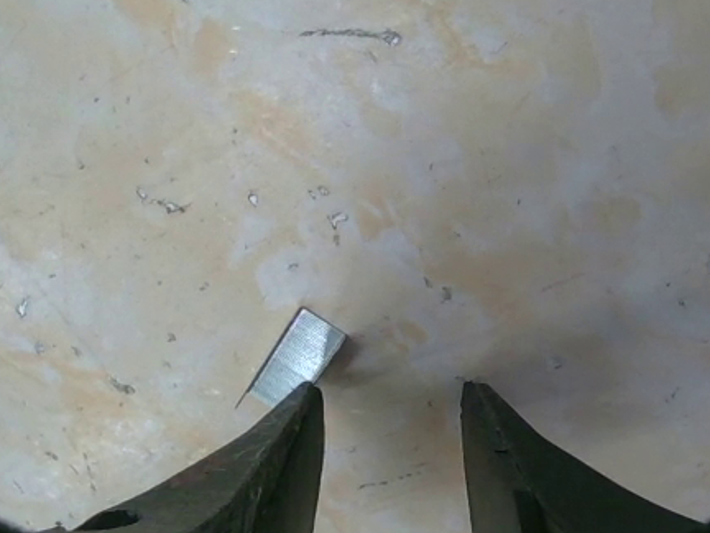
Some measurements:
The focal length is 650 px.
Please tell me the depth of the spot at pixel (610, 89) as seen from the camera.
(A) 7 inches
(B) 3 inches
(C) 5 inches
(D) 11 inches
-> (C) 5 inches
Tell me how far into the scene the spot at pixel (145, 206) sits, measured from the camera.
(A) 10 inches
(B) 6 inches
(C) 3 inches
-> (B) 6 inches
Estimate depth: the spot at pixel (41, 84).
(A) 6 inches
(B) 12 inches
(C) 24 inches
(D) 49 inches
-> (A) 6 inches
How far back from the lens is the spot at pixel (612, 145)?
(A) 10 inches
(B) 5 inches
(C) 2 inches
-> (B) 5 inches
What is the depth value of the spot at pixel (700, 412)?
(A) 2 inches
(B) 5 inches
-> (B) 5 inches
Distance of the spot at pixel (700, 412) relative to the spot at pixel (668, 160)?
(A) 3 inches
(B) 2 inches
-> (B) 2 inches
